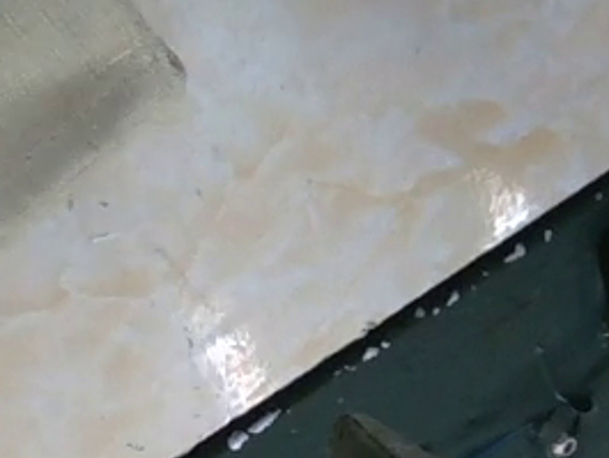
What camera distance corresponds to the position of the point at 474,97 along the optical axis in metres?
0.282

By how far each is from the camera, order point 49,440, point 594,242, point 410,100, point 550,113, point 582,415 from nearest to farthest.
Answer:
point 49,440
point 410,100
point 550,113
point 594,242
point 582,415

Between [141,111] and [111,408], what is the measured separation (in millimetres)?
77

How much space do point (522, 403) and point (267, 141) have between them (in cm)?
14.0

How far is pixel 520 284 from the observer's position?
317mm

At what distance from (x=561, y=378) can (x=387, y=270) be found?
3.50 inches

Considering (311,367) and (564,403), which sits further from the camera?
(564,403)

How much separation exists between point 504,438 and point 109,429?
0.142 metres

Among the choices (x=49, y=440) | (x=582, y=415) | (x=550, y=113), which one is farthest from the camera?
(x=582, y=415)

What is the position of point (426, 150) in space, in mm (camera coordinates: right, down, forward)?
(30, -20, 280)

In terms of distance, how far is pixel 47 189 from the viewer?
8.57 inches

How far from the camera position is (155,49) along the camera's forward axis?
0.730 feet

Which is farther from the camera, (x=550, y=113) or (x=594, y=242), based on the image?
(x=594, y=242)

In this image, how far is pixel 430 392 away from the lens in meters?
0.312

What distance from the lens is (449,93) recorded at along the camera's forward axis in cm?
27.7

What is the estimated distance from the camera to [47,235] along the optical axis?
222 mm

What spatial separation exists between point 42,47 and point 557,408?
0.712ft

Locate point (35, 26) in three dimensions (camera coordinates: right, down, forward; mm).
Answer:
(-56, -42, 204)

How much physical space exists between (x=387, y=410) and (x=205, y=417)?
62 mm

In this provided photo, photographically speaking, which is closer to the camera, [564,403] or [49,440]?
[49,440]

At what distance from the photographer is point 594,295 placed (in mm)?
338

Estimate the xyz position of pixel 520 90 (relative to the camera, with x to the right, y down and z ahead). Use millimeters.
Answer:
(55, -36, 291)

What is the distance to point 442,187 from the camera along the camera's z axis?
0.287 m
